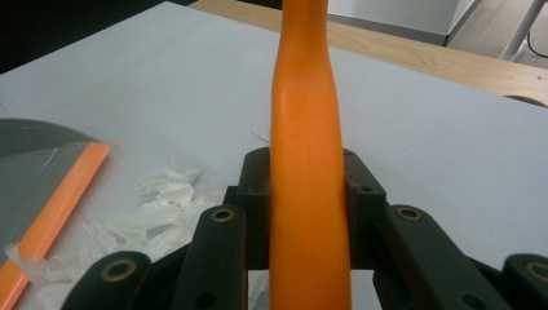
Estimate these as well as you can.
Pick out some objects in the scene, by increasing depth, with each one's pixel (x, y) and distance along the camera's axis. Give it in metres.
crumpled white tissue: [166, 224], 0.198 m
gray orange dustpan: [45, 168], 0.236 m

